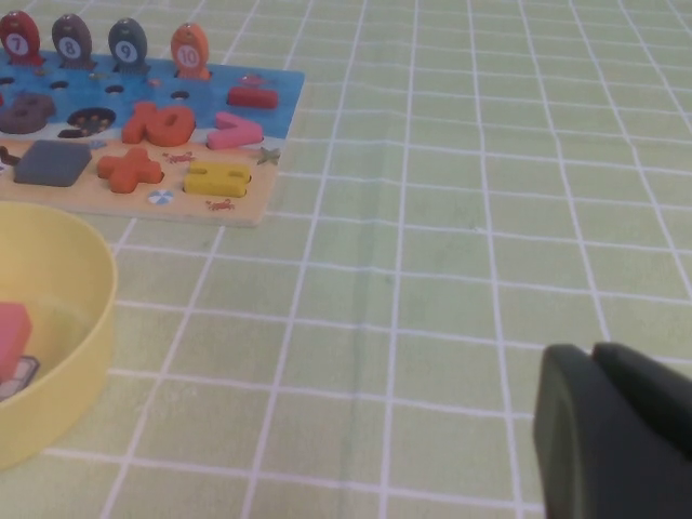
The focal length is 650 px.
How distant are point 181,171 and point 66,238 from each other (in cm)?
10.9

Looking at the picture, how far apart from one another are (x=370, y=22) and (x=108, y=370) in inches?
15.70

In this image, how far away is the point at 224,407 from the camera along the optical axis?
264 mm

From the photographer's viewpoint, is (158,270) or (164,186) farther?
(164,186)

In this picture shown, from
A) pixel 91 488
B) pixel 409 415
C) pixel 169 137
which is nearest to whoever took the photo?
pixel 91 488

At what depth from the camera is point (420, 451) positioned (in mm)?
251

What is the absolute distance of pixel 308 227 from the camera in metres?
0.351

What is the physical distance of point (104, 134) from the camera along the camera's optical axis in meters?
0.407

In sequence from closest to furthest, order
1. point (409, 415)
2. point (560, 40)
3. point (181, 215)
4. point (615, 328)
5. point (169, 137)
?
1. point (409, 415)
2. point (615, 328)
3. point (181, 215)
4. point (169, 137)
5. point (560, 40)

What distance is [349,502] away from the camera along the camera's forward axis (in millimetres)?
235

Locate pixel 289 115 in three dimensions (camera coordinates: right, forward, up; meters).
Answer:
(-0.032, 0.434, 0.101)

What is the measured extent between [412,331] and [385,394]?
1.50 inches

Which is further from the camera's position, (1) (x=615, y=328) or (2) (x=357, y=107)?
(2) (x=357, y=107)

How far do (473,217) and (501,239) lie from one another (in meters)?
0.022

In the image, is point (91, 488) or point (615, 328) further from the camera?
point (615, 328)

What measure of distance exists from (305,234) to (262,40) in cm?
24.8

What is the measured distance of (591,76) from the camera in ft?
1.618

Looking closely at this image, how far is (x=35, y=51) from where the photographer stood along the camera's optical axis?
474 millimetres

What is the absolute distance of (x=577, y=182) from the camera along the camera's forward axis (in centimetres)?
38.9

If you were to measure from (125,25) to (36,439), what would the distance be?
31.5 centimetres

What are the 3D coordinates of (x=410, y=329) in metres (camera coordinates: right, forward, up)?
(0.033, 0.298, -0.029)

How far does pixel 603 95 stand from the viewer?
1.541 feet

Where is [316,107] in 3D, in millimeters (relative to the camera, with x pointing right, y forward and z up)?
(-14, 448, 109)
